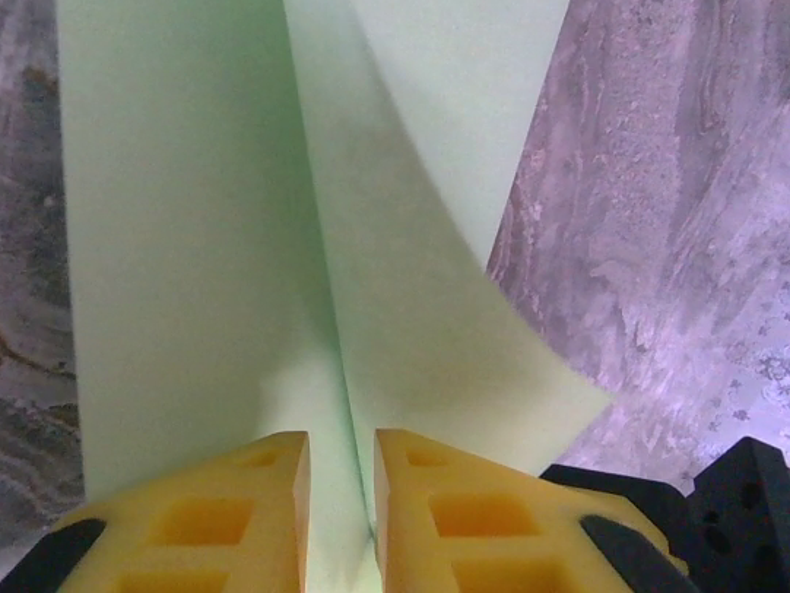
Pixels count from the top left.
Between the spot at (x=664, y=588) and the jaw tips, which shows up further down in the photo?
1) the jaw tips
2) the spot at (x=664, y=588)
2)

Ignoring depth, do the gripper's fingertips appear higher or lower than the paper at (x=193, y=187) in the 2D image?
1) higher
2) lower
2)

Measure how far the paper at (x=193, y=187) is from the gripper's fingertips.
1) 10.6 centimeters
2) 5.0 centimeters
2)

